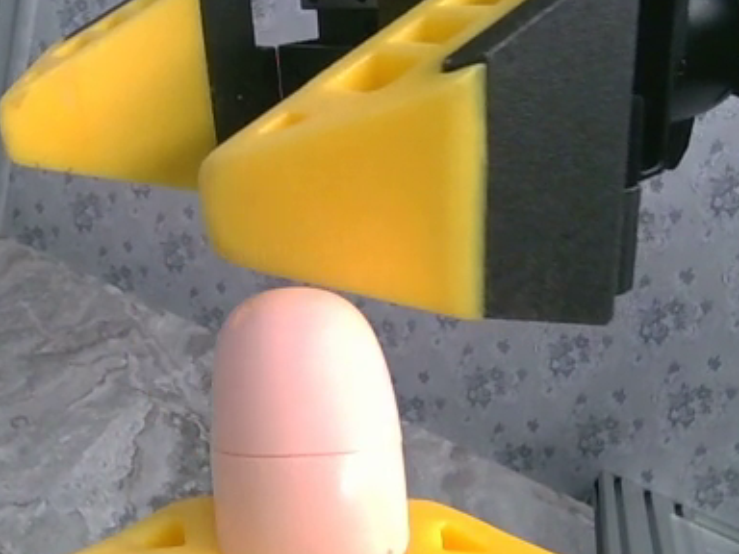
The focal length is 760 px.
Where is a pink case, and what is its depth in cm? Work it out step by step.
Pixel: (308, 479)
Edge pixels: (215, 502), (407, 494)
Size in the image = sqrt((407 - 215)**2 + (502 - 494)**2) = 192 px
Real size ~ 1.9 cm
Distance from the camera = focal length * real size / size in the image = 760 * 1.9 / 192 = 7.5 cm
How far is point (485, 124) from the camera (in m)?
0.092
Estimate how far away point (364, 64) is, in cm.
10.5
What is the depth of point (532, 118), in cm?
9.7
